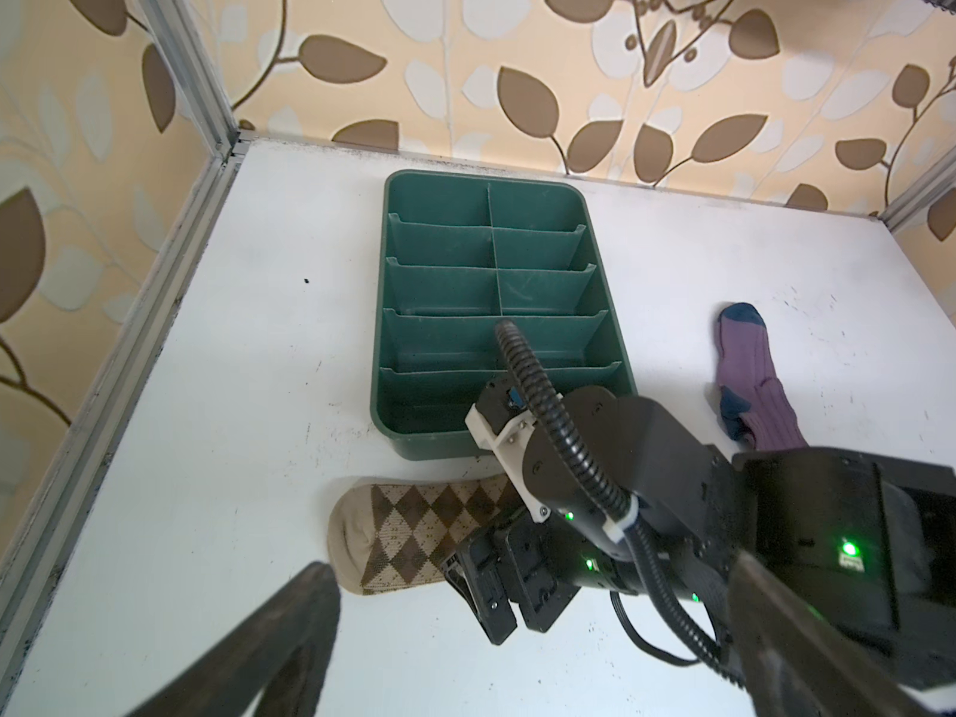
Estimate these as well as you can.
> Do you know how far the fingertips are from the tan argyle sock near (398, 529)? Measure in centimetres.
Approx. 29.5 centimeters.
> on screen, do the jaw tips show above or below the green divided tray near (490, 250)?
Below.
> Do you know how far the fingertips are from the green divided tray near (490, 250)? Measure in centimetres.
Approx. 41.7 centimeters.
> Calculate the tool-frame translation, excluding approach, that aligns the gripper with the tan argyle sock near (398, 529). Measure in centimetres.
11.6 centimeters left / 19.3 centimeters down.
